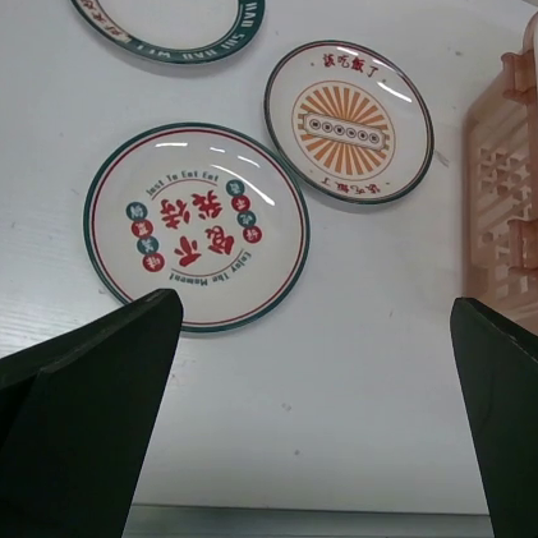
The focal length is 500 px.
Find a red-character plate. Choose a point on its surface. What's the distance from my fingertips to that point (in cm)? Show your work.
Where the fingertips would meet: pixel (313, 302), depth ~ 14.9 cm
Red-character plate: pixel (196, 212), depth ~ 46.8 cm
Ahead = object depth - fingertip depth = 46.8 - 14.9 = 31.9 cm
Right of the fingertips ~ -12.2 cm
Down from the fingertips ~ -4.8 cm
Straight-line distance = sqrt(ahead**2 + right**2 + down**2) = sqrt(31.9**2 + (-12.2)**2 + (-4.8)**2) = 34.5 cm
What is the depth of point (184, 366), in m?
0.429
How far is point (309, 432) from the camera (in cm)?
45.1
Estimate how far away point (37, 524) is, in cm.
8.2
